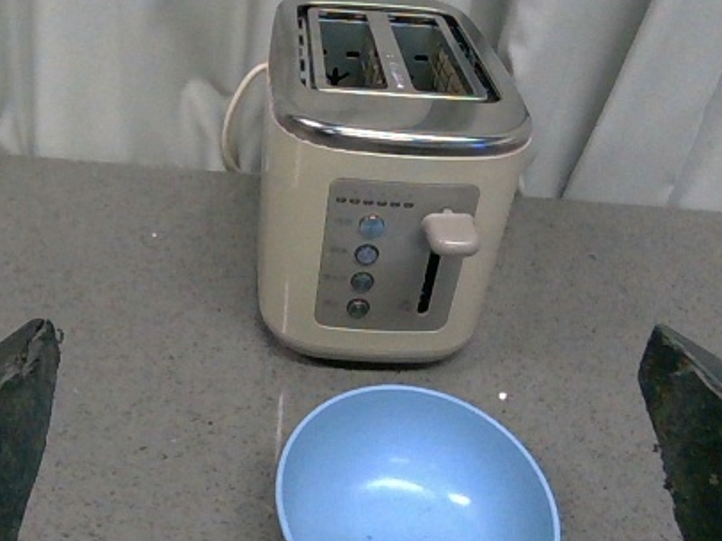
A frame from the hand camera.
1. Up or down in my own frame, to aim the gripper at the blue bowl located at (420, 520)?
down
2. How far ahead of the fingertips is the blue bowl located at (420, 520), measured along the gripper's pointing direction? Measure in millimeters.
around 171 mm
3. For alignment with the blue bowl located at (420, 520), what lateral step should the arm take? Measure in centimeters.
6.9 cm right
